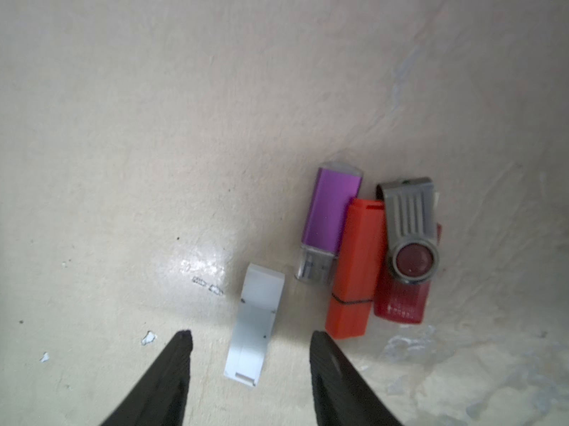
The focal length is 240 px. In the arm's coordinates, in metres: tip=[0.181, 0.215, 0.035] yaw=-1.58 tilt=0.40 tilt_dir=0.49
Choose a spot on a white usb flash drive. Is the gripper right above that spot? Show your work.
White usb flash drive: at (255, 323)
Going straight down, the gripper lands at: (260, 319)
Error right in the picture: about -0.002 m
Error up in the picture: about -0.002 m
Picture right, in the arm's axes = (cos(yaw), sin(yaw)) = (cos(-1.58), sin(-1.58)) = (-0.009, -1.000)
Picture up, in the arm's axes = (-sin(yaw), cos(yaw)) = (1.000, -0.009)
Move = error right * picture right + error up * picture up = -0.002 * (-0.009, -1.000) + (-0.002) * (1.000, -0.009) = (-0.002, 0.002) m
Target = tip + move = (0.181, 0.215) + (-0.002, 0.002) = (0.179, 0.217) m
Distance to move = sqrt((-0.002)^2 + 0.002^2) = 0.003 m
Lined up (within 0.02 m)? 0.003 < 0.02, so yes
